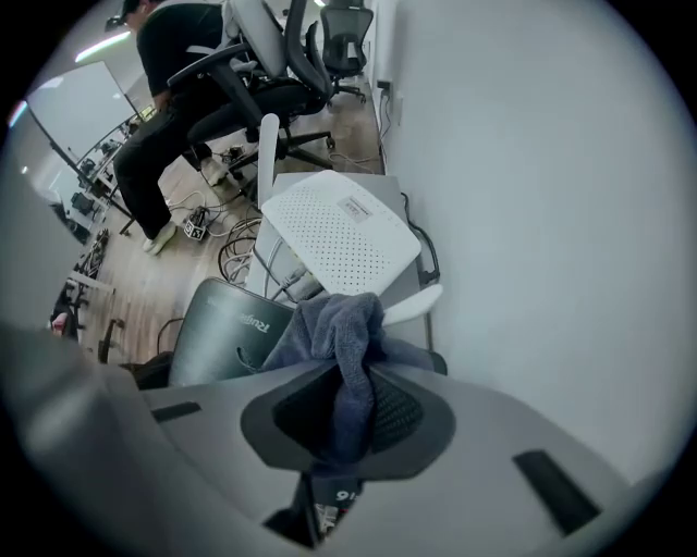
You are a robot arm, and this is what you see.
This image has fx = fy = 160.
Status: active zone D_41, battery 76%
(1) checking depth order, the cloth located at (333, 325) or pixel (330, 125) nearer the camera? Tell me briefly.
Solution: The cloth located at (333, 325) is nearer.
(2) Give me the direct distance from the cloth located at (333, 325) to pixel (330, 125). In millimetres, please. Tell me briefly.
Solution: Approximately 1635mm.
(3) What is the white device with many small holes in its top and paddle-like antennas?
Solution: A Wi-Fi router
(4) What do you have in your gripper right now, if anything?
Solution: My gripper appears to be holding a bluish-grey cloth.
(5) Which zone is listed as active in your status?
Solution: The active zone is D_41.
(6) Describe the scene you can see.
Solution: I'm looking down through a fisheye lens at a pale surface beside a plain wall, with electronics, cables and a piece of fabric on or near it. Beyond that is an office-like room with a wood-look floor, where a person in dark clothes is near some wheeled chairs. A whiteboard and more cluttered equipment are off to the left.
